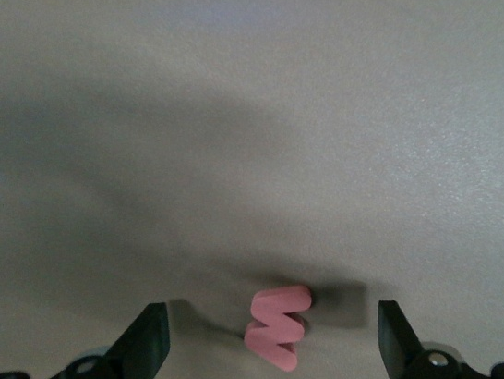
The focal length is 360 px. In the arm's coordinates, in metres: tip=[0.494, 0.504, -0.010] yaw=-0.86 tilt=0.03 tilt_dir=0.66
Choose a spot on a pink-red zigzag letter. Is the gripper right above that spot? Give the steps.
Pink-red zigzag letter: pixel (278, 328)
Where the gripper would land: (273, 306)
Gap right in the image ≈ 0.002 m
Gap up in the image ≈ -0.003 m
Image right, in the arm's axes = (cos(yaw), sin(yaw)) = (cos(-0.86), sin(-0.86)) = (0.652, -0.758)
Image up, in the arm's axes = (-sin(yaw), cos(yaw)) = (0.758, 0.652)
Move = gap right × image right + gap up × image up = 0.002 × (0.652, -0.758) + (-0.003) × (0.758, 0.652) = (-0.001, -0.003) m
Target = tip + move = (0.494, 0.504) + (-0.001, -0.003) = (0.493, 0.501) m
Distance to move = √((-0.001)² + (-0.003)²) = 0.003 m
Lined up (within 0.02 m)? 0.003 < 0.02, so yes
